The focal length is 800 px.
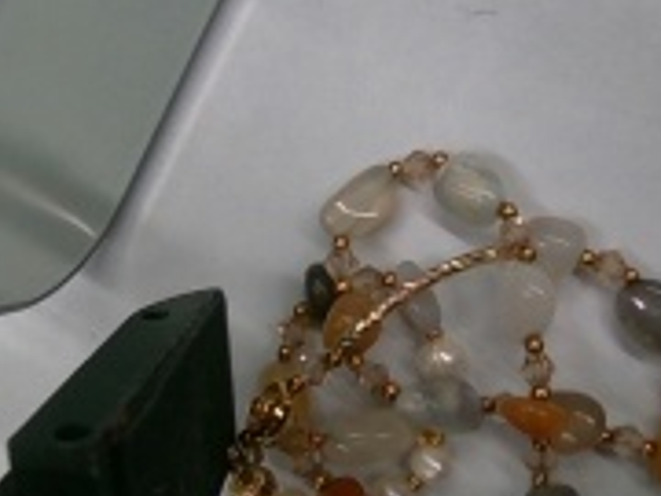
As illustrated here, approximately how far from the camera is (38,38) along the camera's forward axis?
0.374 ft

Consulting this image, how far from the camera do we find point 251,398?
111 mm

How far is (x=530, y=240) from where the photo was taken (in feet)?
0.321

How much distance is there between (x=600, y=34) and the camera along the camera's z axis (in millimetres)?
102

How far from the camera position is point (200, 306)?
3.51 inches

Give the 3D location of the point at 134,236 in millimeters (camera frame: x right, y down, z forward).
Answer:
(-26, -1, 113)

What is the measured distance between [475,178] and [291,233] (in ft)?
0.085

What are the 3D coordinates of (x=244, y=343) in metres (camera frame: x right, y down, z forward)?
(-0.011, 0.013, 0.111)

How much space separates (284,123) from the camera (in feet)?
0.358

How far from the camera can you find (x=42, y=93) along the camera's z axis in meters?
0.114

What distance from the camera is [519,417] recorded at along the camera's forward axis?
0.314 feet

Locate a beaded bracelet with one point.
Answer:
(475,402)

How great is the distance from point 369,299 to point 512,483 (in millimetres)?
33

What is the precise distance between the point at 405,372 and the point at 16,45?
0.068 metres
